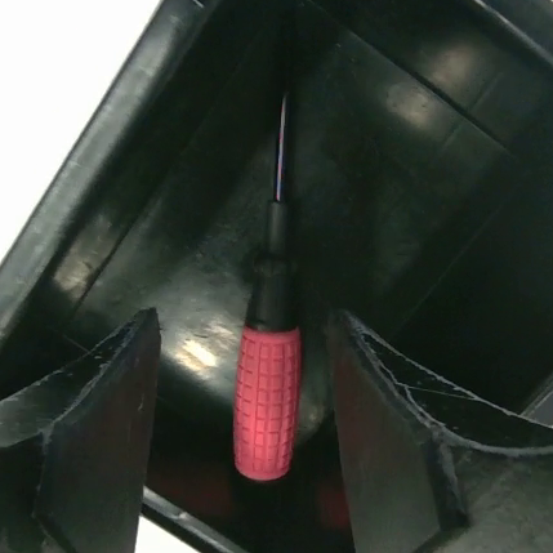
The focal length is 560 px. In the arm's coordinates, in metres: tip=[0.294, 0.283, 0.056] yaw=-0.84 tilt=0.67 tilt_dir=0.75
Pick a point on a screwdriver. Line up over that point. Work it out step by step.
Screwdriver: at (270, 360)
Going straight down, the gripper lands at: (247, 279)
Error right in the image ~ 0.008 m
Error up in the image ~ -0.024 m
Image right, in the arm's axes = (cos(yaw), sin(yaw)) = (cos(-0.84), sin(-0.84)) = (0.667, -0.745)
Image up, in the arm's axes = (-sin(yaw), cos(yaw)) = (0.745, 0.667)
Move = error right * image right + error up * image up = 0.008 * (0.667, -0.745) + (-0.024) * (0.745, 0.667) = (-0.013, -0.022) m
Goal = tip + move = (0.294, 0.283) + (-0.013, -0.022) = (0.281, 0.261) m
Length of the move = sqrt((-0.013)**2 + (-0.022)**2) = 0.026 m
Lined up before the move (within 0.02 m)? 0.026 >= 0.02, so no
